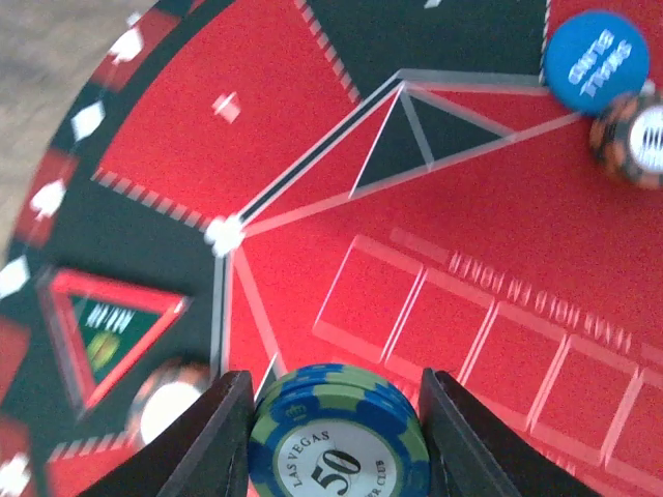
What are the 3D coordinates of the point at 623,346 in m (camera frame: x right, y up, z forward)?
(0.138, -0.046, 0.188)

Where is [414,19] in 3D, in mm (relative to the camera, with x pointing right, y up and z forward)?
(42, 112, 195)

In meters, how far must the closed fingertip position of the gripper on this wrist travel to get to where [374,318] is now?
0.097

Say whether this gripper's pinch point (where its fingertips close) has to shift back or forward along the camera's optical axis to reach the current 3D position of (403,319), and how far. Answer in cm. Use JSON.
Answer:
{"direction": "forward", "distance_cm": 9.5}

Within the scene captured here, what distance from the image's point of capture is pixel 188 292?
192 mm

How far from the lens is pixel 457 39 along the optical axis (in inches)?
7.65

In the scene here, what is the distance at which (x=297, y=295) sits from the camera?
19.1 centimetres

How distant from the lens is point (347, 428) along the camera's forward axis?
79mm

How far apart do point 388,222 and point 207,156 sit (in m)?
0.092

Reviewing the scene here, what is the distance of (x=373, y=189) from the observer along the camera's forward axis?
0.192m

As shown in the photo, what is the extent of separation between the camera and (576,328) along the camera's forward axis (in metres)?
0.189

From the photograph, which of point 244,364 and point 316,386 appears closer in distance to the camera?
point 316,386

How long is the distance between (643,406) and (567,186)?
109 mm

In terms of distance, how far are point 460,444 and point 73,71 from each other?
9.20 inches

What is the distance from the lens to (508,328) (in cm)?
18.9

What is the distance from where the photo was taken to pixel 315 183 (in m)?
0.193

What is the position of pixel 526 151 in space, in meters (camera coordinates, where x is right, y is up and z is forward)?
(0.094, 0.046, 0.192)

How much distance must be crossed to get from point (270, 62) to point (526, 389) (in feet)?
0.650

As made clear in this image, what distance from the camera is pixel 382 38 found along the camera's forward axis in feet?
0.640

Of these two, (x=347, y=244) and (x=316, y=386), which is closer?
(x=316, y=386)

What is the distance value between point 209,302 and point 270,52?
0.409ft

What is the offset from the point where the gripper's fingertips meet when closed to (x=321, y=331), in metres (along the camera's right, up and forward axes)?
(-0.005, -0.005, 0.095)

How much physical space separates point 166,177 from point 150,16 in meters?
0.081

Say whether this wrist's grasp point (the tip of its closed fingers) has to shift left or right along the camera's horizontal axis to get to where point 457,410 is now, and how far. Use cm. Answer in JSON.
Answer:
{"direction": "right", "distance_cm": 2.0}

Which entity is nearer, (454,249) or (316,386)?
(316,386)
